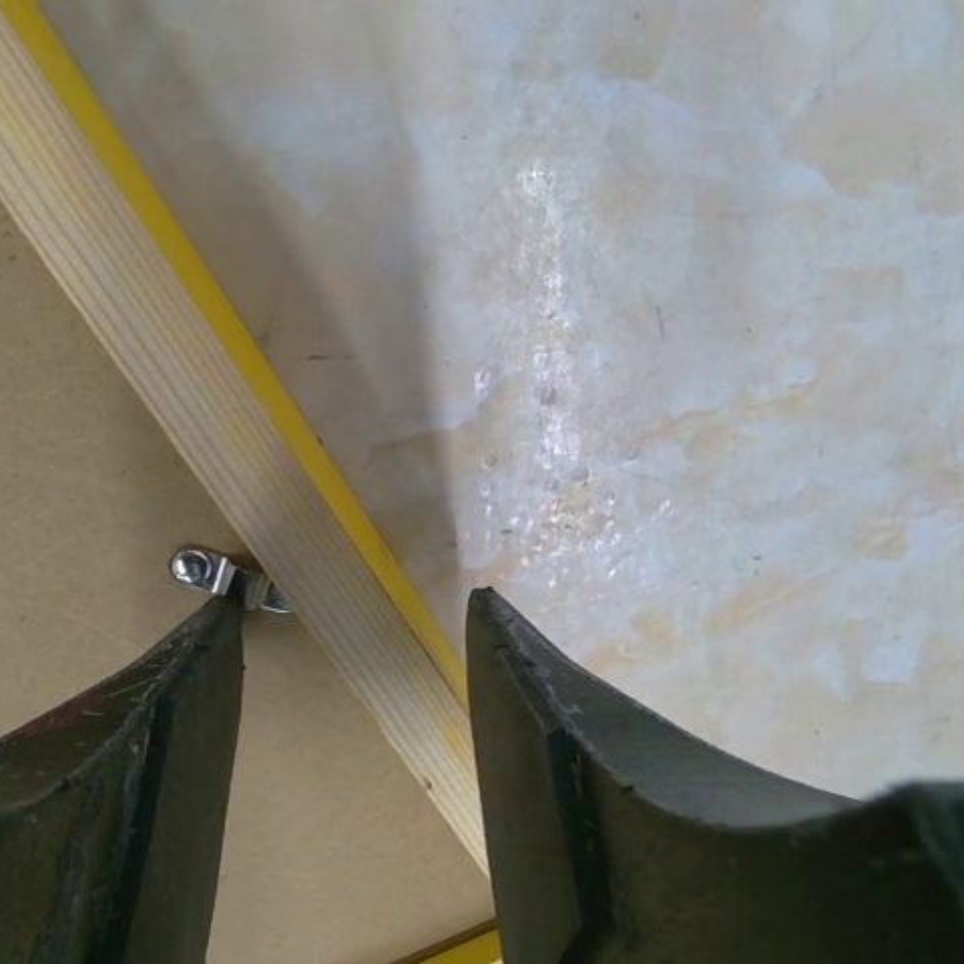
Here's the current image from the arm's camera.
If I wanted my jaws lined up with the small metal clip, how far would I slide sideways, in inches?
1.1 inches to the left
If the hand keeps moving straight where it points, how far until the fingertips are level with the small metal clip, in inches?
about 0.4 inches
